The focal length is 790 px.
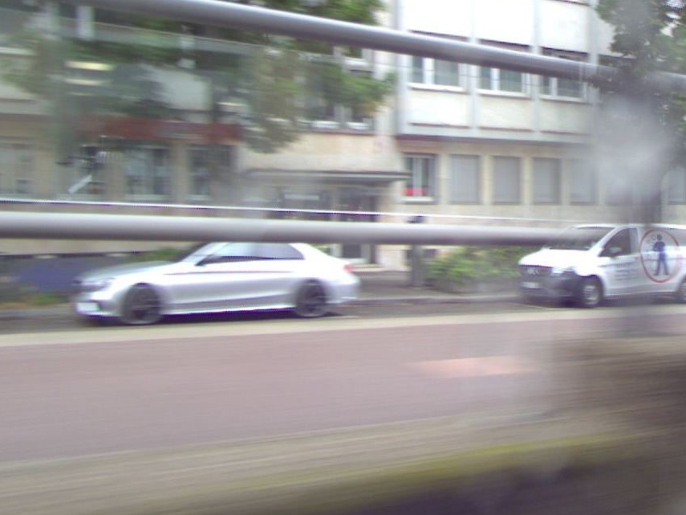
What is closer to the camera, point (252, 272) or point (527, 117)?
point (252, 272)

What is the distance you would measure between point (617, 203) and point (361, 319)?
79.1 inches

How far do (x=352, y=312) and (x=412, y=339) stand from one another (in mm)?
776

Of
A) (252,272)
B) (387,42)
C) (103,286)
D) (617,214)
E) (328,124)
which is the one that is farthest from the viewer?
(328,124)

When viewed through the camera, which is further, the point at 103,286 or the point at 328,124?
the point at 328,124

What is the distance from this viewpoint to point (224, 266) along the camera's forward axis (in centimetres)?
1364

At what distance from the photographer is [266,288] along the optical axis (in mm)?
14001

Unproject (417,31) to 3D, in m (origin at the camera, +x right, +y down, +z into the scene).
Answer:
(0.17, -0.49, 1.79)

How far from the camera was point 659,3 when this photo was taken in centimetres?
188

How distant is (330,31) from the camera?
5.60ft

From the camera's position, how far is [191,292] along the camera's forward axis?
13473mm

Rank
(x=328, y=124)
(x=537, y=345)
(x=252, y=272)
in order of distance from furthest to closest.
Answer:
(x=328, y=124), (x=252, y=272), (x=537, y=345)

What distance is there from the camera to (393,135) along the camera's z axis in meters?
22.7

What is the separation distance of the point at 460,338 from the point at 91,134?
204 centimetres

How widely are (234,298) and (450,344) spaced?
35.2 ft

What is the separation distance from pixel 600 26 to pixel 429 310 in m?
2.28

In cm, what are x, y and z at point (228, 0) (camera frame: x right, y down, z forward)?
(-21, -48, 157)

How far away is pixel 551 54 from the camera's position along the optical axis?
1934 millimetres

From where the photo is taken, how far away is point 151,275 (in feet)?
43.3

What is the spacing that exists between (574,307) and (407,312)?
1071 millimetres

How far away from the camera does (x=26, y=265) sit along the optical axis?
15.0 meters

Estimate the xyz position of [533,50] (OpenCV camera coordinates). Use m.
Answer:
(0.48, -0.50, 1.93)

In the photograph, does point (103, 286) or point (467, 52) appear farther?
point (103, 286)
